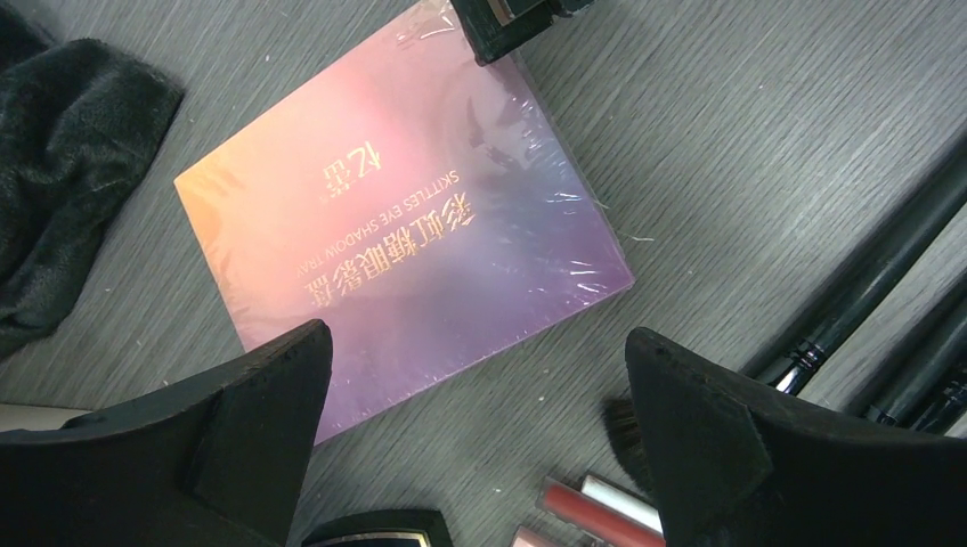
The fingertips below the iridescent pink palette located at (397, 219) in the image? yes
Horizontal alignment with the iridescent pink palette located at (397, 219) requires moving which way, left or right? left
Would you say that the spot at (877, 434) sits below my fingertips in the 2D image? yes
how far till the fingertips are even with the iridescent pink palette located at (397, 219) 7.2 cm
